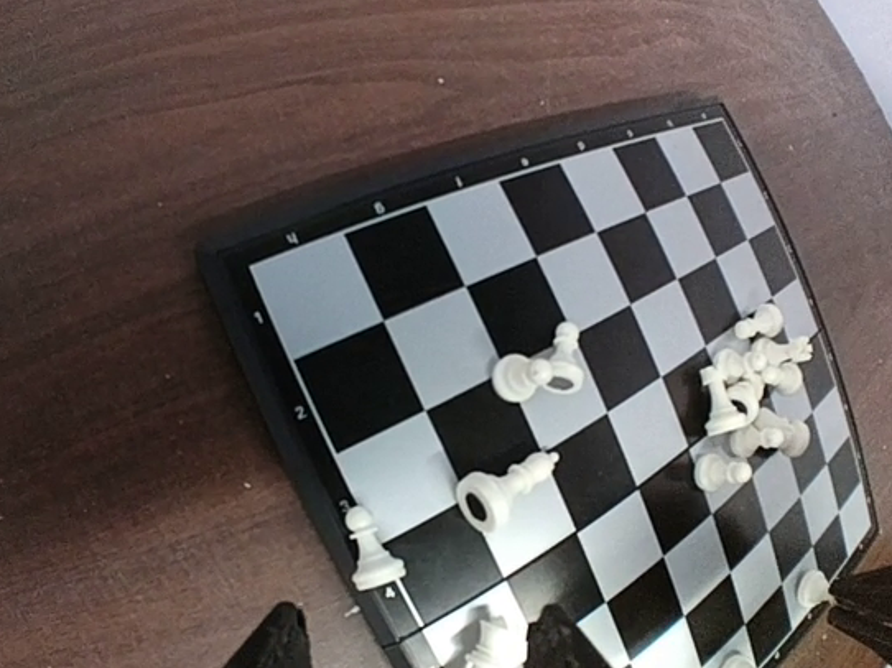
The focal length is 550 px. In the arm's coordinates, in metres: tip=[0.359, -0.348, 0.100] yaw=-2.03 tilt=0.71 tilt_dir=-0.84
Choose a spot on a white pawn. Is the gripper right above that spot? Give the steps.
White pawn: pixel (382, 568)
Going straight down, the gripper lands at: (354, 573)
Gap right in the picture ≈ 0.008 m
Gap up in the picture ≈ 0.002 m
Picture right, in the arm's axes = (cos(yaw), sin(yaw)) = (cos(-2.03), sin(-2.03)) = (-0.443, -0.896)
Picture up, in the arm's axes = (-sin(yaw), cos(yaw)) = (0.896, -0.443)
Move = gap right * picture right + gap up * picture up = 0.008 * (-0.443, -0.896) + 0.002 * (0.896, -0.443) = (-0.002, -0.008) m
New position = tip + move = (0.359, -0.348) + (-0.002, -0.008) = (0.357, -0.356) m
Length of the move = sqrt((-0.002)^2 + (-0.008)^2) = 0.008 m
Lined up (within 0.02 m)? 0.008 < 0.02, so yes
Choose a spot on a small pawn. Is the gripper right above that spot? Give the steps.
Small pawn: pixel (715, 469)
Going straight down, the gripper lands at: (354, 573)
Gap right in the picture ≈ 0.149 m
Gap up in the picture ≈ 0.026 m
Picture right, in the arm's axes = (cos(yaw), sin(yaw)) = (cos(-2.03), sin(-2.03)) = (-0.443, -0.896)
Picture up, in the arm's axes = (-sin(yaw), cos(yaw)) = (0.896, -0.443)
Move = gap right * picture right + gap up * picture up = 0.149 * (-0.443, -0.896) + 0.026 * (0.896, -0.443) = (-0.043, -0.145) m
New position = tip + move = (0.359, -0.348) + (-0.043, -0.145) = (0.316, -0.493) m
Length of the move = sqrt((-0.043)^2 + (-0.145)^2) = 0.151 m
Lined up (within 0.02 m)? 0.151 >= 0.02, so no
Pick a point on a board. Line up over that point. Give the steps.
Board: pixel (374, 303)
Going straight down, the gripper lands at: (354, 573)
Gap right in the picture ≈ 0.007 m
Gap up in the picture ≈ 0.083 m
Picture right, in the arm's axes = (cos(yaw), sin(yaw)) = (cos(-2.03), sin(-2.03)) = (-0.443, -0.896)
Picture up, in the arm's axes = (-sin(yaw), cos(yaw)) = (0.896, -0.443)
Move = gap right * picture right + gap up * picture up = 0.007 * (-0.443, -0.896) + 0.083 * (0.896, -0.443) = (0.071, -0.043) m
New position = tip + move = (0.359, -0.348) + (0.071, -0.043) = (0.430, -0.391) m
Length of the move = sqrt(0.071^2 + (-0.043)^2) = 0.083 m
Lined up before moving (within 0.02 m)? 0.083 >= 0.02, so no
